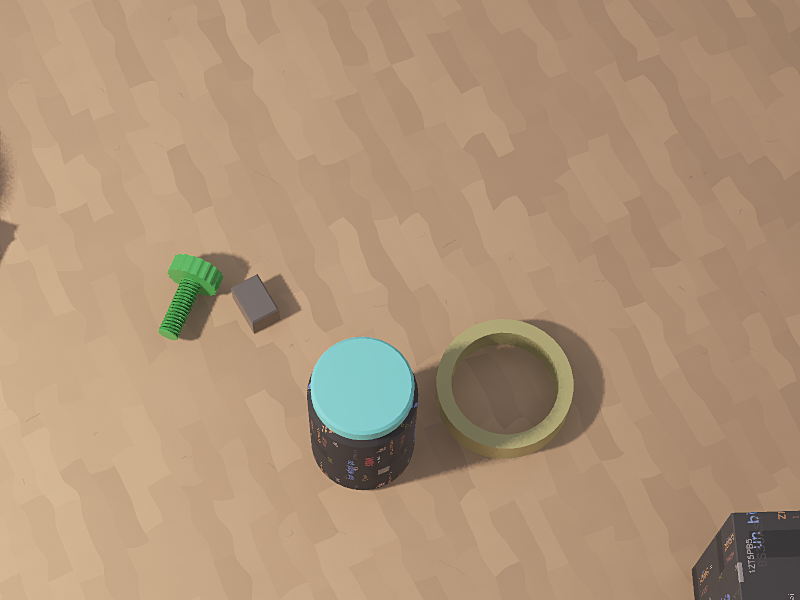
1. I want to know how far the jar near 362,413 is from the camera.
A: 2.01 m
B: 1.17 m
B
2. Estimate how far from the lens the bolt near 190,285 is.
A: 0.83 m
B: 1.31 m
B
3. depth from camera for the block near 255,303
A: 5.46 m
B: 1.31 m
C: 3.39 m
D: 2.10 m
B
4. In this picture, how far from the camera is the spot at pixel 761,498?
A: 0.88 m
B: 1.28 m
B
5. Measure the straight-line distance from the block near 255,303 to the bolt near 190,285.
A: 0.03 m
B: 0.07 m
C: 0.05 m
C
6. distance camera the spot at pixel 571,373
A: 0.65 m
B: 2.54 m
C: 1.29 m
C
